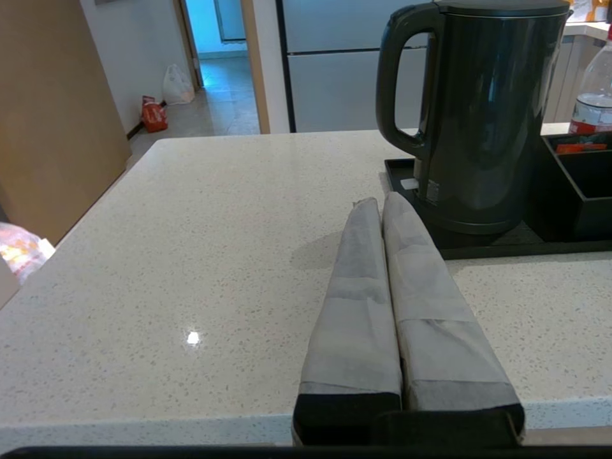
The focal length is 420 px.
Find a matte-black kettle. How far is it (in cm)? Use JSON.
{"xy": [493, 45], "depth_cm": 39.1}
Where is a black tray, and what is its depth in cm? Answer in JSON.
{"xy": [459, 246], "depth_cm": 49.2}
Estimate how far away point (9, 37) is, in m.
1.865
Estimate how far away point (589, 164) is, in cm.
51.5
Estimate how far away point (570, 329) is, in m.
0.383
